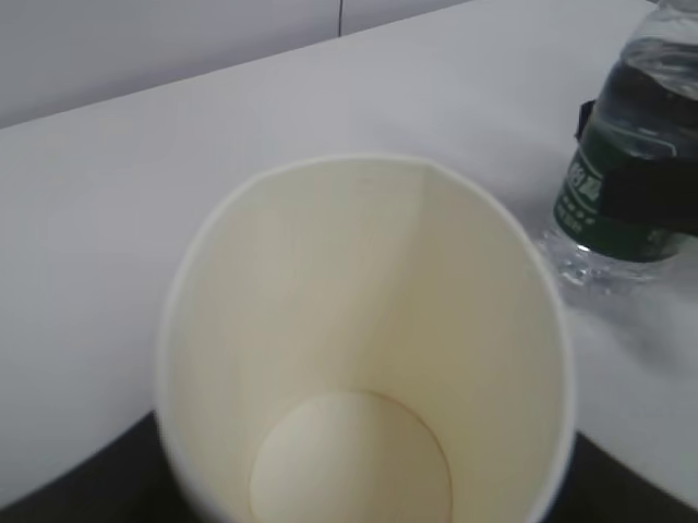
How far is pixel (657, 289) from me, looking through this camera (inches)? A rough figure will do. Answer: Looks like 12 inches.
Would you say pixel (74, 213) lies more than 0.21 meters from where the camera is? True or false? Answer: true
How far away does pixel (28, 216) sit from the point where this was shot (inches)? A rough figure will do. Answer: Looks like 12 inches.
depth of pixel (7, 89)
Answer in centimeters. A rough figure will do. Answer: The depth is 36 centimeters.
